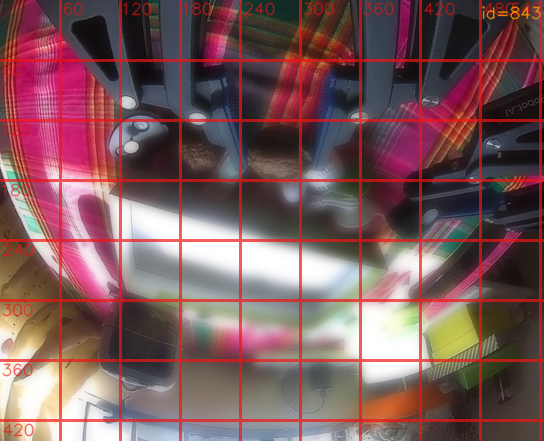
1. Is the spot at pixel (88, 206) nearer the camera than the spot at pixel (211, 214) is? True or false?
false
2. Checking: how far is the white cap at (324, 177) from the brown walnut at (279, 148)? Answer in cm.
5.3
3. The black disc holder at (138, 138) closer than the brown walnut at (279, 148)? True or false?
false
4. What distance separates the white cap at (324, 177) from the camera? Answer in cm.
14.6
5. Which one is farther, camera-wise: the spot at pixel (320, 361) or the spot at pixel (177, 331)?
spot at pixel (320, 361)
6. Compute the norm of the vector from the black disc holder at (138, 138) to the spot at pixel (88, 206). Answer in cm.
12.2
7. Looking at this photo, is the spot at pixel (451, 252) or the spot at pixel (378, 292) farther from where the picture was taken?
spot at pixel (378, 292)
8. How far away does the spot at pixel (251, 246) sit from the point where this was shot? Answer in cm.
22.6
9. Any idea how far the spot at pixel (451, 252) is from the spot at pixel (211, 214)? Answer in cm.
29.1
